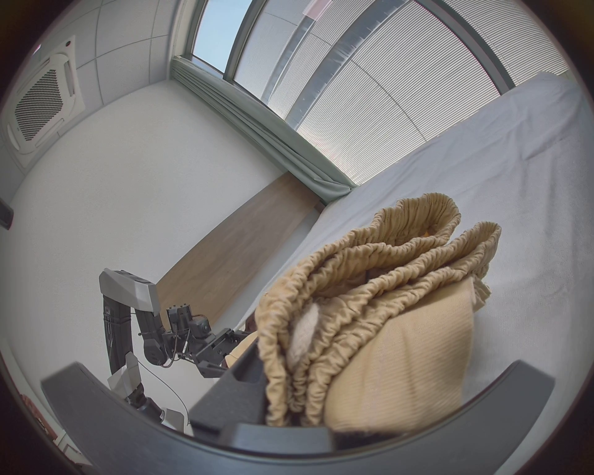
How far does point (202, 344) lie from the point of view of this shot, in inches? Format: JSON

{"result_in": 9.8}

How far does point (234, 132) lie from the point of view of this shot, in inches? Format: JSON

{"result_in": 51.4}

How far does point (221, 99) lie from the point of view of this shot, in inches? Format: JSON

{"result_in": 42.9}

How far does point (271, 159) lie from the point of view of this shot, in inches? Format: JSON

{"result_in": 53.2}

